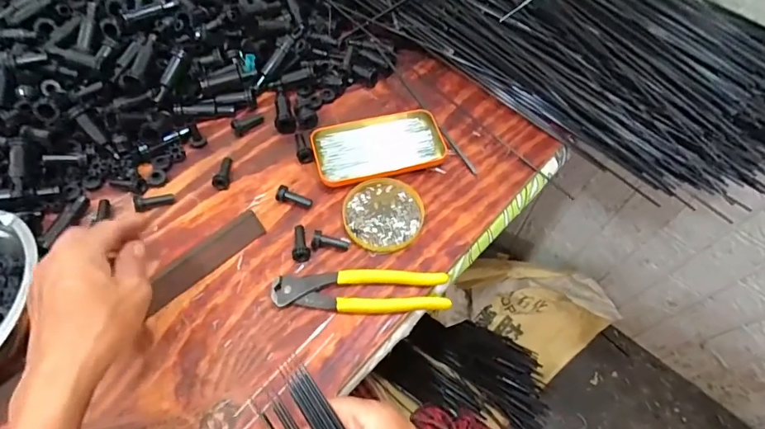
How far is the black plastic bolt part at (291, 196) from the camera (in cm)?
48.7
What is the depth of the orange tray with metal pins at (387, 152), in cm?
52.5
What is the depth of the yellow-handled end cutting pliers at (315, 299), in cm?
43.7
